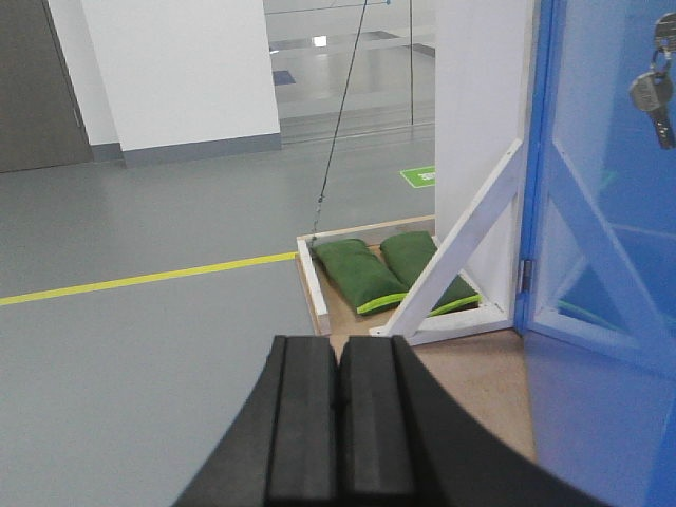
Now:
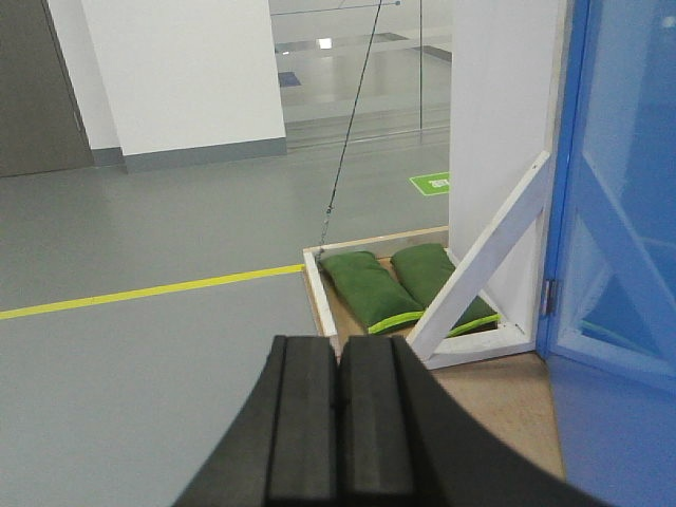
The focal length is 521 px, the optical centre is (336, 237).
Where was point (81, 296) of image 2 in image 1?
[83, 282]
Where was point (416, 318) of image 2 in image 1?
[402, 298]
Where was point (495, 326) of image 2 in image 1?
[477, 306]
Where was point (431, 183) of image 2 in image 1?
[421, 176]
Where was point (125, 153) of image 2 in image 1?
[123, 149]
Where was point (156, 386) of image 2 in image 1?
[157, 363]
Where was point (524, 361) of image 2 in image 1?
[502, 337]
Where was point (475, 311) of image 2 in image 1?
[457, 291]
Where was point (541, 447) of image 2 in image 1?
[514, 412]
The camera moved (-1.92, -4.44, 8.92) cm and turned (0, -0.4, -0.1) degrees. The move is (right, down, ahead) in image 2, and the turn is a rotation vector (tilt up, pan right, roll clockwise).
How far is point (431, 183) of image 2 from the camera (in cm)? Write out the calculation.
Same point in image 1: (421, 176)
Lens distortion: small
Corrected for the turn = (421, 176) rotated by (0, 0.4, 0.1) degrees = (425, 176)
Parallax in y = 176 - 183 = -7 px, too small to triangulate
Depth by eye: about 268.6 cm
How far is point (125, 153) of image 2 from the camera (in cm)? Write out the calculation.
Same point in image 1: (123, 149)
Lens distortion: small
Corrected for the turn = (123, 149) rotated by (0, 0.4, 0.1) degrees = (127, 149)
Parallax in y = 149 - 153 = -4 px, too small to triangulate
Depth by eye: about 321.7 cm
